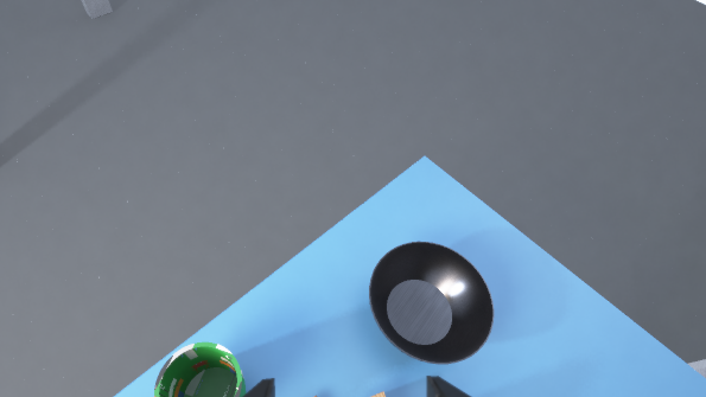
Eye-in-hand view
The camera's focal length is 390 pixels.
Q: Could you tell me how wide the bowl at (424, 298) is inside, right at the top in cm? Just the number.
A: 16
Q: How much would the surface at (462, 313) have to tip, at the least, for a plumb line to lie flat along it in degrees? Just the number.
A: 41
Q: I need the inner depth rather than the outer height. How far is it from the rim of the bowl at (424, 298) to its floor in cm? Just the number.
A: 5
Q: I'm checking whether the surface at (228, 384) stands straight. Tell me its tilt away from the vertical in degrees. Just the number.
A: 90
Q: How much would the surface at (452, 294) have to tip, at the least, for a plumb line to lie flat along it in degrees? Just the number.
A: 44
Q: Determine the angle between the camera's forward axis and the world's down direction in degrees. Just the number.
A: 35
